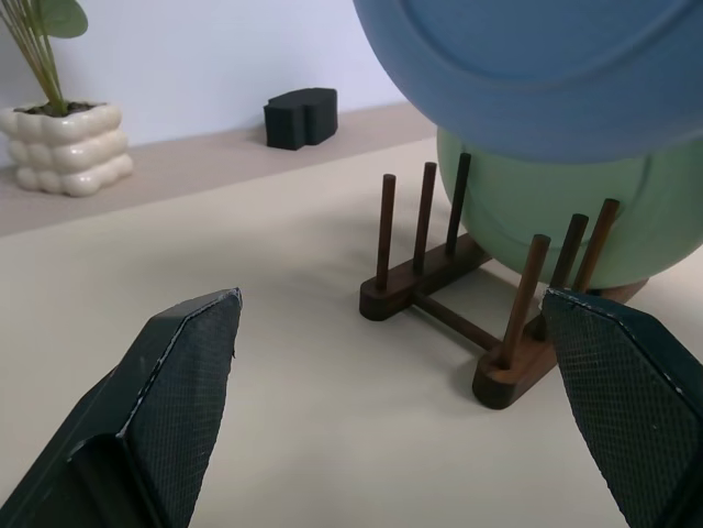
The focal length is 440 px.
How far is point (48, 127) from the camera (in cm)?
40.4
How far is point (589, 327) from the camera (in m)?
0.083
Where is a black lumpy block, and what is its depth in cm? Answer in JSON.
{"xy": [301, 116], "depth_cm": 57.2}
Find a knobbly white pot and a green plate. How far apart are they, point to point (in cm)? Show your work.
Knobbly white pot: at (74, 154), depth ≈ 41.8 cm
Green plate: at (643, 233), depth ≈ 23.0 cm
Offset across the image ≈ 43.4 cm
Depth offset = 41.8 - 23.0 = 18.8 cm
Distance = sqrt(offset across the image^2 + depth offset^2) = sqrt(43.4^2 + 18.8^2) = 47.3 cm
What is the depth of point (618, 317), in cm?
7.6
